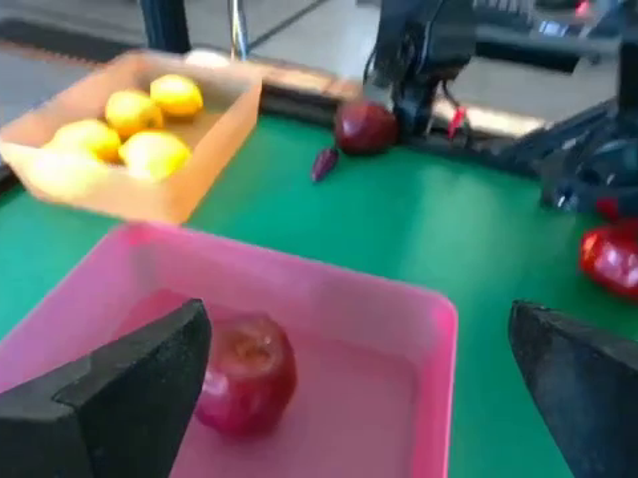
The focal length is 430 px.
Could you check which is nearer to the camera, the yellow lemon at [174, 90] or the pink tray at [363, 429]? The pink tray.
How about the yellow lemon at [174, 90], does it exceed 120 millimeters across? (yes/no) No.
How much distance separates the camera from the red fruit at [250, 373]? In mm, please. 234 millimeters.
